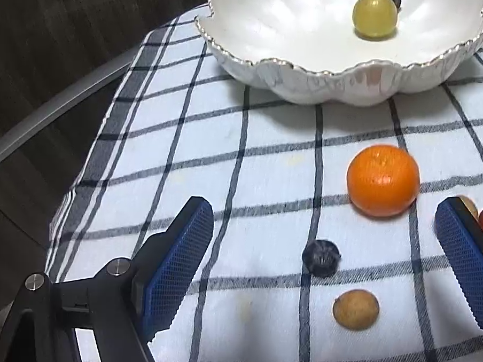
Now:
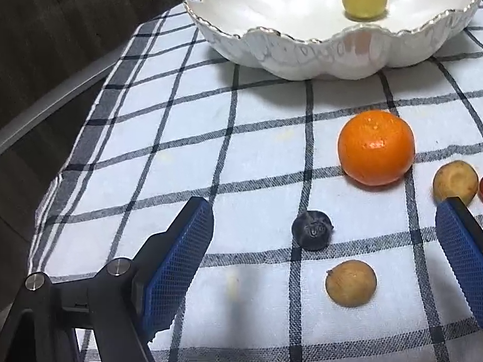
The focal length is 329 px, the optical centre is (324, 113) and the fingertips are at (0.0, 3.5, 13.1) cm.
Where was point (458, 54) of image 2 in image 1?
[465, 78]
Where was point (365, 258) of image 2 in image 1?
[370, 286]
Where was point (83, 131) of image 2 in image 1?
[95, 145]
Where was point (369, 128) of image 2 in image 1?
[377, 164]
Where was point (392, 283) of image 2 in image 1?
[394, 310]
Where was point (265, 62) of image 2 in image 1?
[276, 88]
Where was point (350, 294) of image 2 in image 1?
[355, 320]
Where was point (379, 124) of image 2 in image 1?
[387, 160]
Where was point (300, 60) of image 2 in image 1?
[311, 88]
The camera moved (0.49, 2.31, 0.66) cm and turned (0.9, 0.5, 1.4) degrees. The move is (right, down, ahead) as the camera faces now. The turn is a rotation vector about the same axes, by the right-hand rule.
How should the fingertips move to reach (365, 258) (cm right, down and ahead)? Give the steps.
Match in image 1: (370, 286)
Lens distortion: too large to triangulate
Estimated depth: about 15.4 cm
Right of the camera: about 2.1 cm
Down from the camera: about 7.3 cm
From the fingertips = (right, down, depth) - fingertips = (2.1, 7.3, 15.4) - (0.0, 3.5, 13.1) = (2.1, 3.8, 2.3) cm
Would the fingertips close on that exact spot? no
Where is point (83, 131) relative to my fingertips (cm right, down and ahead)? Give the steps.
Match in image 1: (95, 145)
Lens distortion: too large to triangulate
Estimated depth: about 24.3 cm
Right of the camera: about -22.1 cm
Down from the camera: about 1.7 cm
From the fingertips = (right, down, depth) - fingertips = (-22.1, 1.7, 24.3) - (0.0, 3.5, 13.1) = (-22.1, -1.8, 11.2) cm
Would the fingertips close on that exact spot? no
